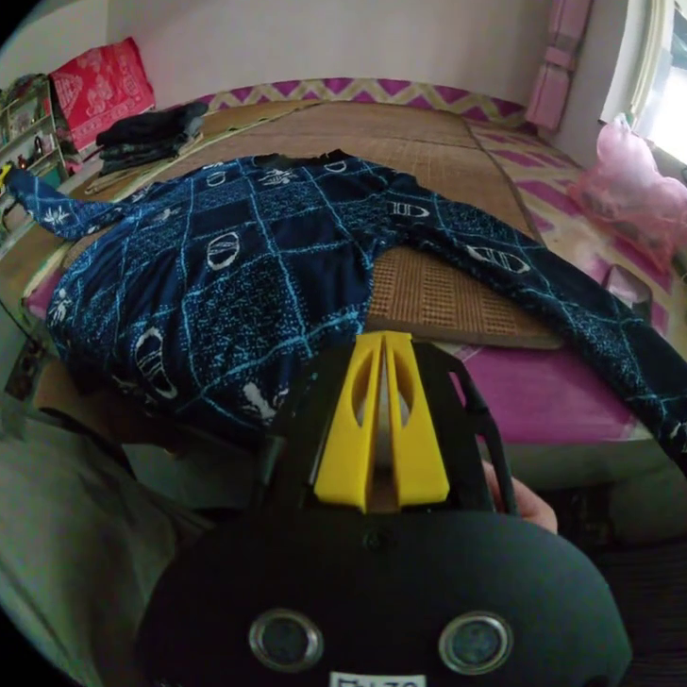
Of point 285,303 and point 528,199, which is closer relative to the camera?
point 285,303

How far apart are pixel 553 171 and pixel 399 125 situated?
757 millimetres

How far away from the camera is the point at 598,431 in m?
0.207

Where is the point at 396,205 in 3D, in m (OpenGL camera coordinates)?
(0.091, 0.251, -0.437)

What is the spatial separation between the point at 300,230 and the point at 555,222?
596 millimetres

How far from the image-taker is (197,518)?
320 millimetres

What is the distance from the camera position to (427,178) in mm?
539

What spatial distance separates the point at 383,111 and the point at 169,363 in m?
1.883

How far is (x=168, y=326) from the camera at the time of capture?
0.304 metres

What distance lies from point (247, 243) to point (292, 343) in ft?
0.643

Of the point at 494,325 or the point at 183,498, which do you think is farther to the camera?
the point at 183,498

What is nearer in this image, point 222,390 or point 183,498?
point 222,390

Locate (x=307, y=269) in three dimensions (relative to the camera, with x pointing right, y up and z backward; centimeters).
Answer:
(-4.5, 8.8, -31.2)

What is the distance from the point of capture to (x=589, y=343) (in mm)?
232

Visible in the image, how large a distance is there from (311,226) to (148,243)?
30.9 cm

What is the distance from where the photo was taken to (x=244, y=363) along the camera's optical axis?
0.271 meters

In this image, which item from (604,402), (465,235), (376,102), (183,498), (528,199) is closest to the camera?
(604,402)

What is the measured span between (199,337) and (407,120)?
1554mm

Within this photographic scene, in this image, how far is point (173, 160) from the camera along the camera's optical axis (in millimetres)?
728

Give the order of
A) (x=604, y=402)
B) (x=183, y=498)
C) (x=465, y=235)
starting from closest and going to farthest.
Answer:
1. (x=604, y=402)
2. (x=465, y=235)
3. (x=183, y=498)

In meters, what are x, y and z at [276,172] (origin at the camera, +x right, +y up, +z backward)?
(-0.176, 0.409, -0.562)

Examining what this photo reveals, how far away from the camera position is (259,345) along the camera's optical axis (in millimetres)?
281

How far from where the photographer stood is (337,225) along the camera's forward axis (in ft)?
1.331
